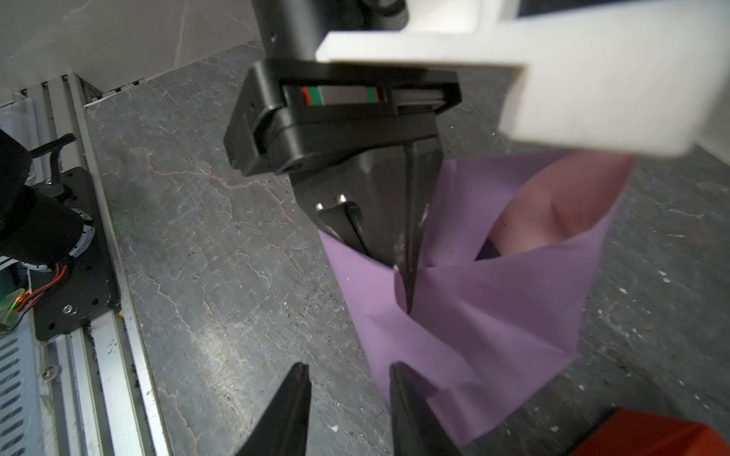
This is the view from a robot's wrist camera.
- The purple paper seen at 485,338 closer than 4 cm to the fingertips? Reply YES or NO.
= NO
